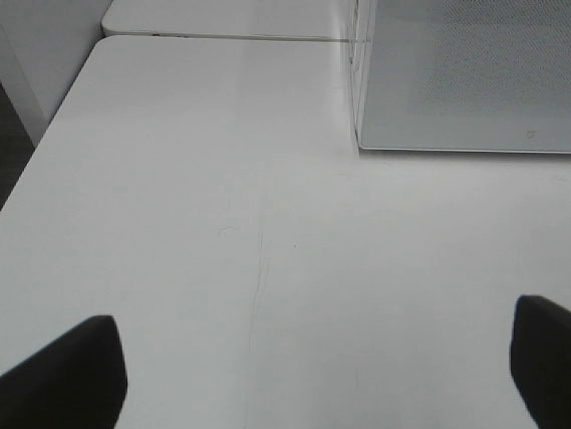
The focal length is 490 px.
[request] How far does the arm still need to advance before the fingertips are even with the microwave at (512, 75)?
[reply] 0.375 m in the pointing direction.
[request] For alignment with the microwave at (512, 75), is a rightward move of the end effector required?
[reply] yep
